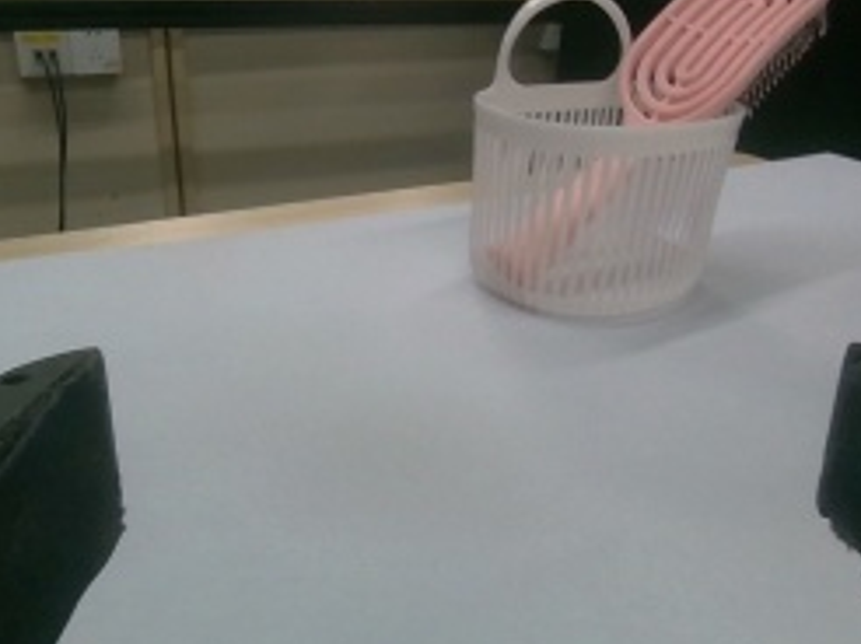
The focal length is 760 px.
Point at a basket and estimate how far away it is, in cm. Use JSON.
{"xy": [596, 190], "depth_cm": 32.7}
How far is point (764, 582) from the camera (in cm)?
22.0
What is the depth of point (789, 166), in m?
0.626
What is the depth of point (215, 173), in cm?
153.2
